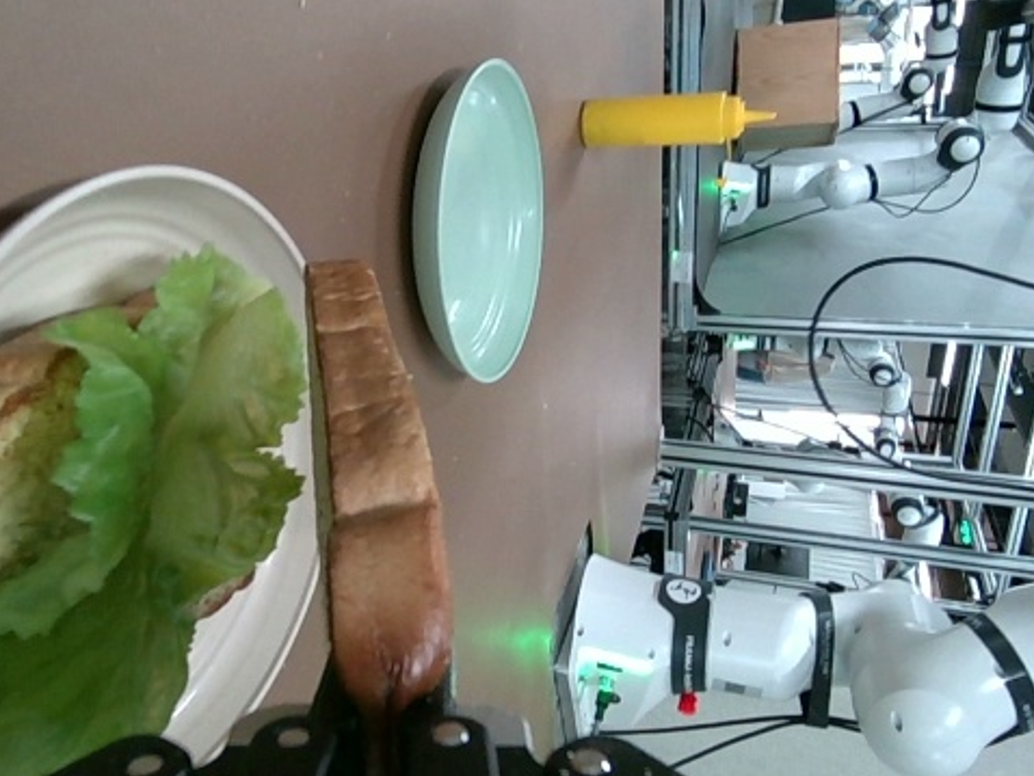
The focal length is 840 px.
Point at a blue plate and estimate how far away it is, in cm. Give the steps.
Location: (476, 193)
Edge pixels: (478, 68), (478, 379)
Apparent size = 379 - 68 = 311 px
True size ≈ 19.5 cm
Depth = focal length · true size / apparent size = 840 · 19.5 / 311 = 52.7 cm
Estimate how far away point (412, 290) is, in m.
0.492
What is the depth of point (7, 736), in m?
0.190
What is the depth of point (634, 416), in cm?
131.4
